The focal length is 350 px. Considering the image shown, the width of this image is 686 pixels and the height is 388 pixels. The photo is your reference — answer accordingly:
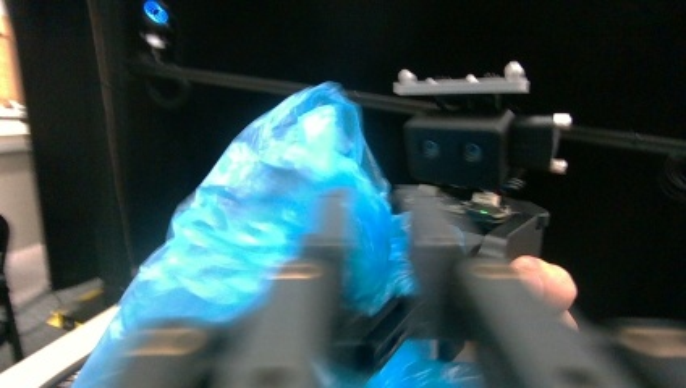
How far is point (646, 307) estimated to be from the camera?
1.089 m

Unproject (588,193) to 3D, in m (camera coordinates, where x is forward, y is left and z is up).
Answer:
(1.059, -0.744, 0.004)

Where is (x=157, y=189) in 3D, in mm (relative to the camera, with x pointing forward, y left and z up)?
(1526, 809, 19)

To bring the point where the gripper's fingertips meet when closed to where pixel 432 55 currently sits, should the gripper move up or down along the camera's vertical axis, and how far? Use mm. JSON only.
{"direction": "up", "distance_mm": 439}

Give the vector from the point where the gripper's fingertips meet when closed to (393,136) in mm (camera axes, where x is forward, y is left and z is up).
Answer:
(1063, -160, 201)

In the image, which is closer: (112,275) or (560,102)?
(560,102)

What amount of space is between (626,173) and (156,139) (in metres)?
1.687

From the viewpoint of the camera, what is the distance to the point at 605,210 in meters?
1.057

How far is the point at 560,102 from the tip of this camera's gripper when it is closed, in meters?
1.132

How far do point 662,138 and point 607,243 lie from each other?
1.096ft

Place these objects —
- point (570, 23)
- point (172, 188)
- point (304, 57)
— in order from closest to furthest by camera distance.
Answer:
point (570, 23) → point (304, 57) → point (172, 188)

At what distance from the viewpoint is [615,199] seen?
104.3 cm

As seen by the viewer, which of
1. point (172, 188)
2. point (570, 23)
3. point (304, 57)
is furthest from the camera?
point (172, 188)

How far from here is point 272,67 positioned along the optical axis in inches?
49.56

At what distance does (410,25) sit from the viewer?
1.089m

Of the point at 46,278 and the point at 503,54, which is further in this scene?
the point at 46,278

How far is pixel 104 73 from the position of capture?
1.271 m

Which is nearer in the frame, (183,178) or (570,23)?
(570,23)

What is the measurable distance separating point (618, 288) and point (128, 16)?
192.9cm

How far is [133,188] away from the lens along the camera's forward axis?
1.449 metres

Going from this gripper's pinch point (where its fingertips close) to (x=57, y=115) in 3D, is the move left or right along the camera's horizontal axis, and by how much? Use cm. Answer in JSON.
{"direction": "left", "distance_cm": 100.2}

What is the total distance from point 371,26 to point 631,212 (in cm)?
97.8

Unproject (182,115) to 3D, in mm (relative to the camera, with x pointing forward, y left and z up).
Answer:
(1427, 657, 322)

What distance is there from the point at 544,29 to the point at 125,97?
1.453 metres

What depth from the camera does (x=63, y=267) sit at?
1387 mm

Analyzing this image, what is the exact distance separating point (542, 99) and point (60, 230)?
174.6cm

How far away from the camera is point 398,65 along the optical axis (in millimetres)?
1126
